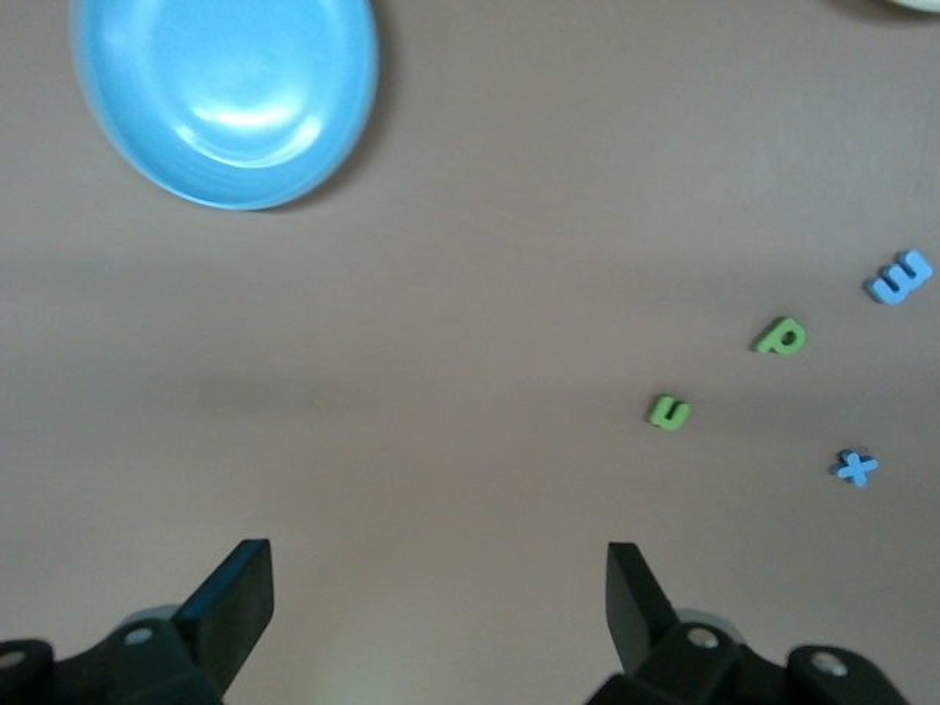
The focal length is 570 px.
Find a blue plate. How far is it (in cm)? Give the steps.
Location: (237, 102)
Edges: (90, 105), (372, 105)
Span in pixels = 372 - 90 = 282 px
True span: about 19.2 cm
Distance = focal length * true span / span in pixels = 570 * 19.2 / 282 = 38.8 cm
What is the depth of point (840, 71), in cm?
37.5
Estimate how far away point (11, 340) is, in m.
0.452
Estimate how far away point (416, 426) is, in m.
0.452
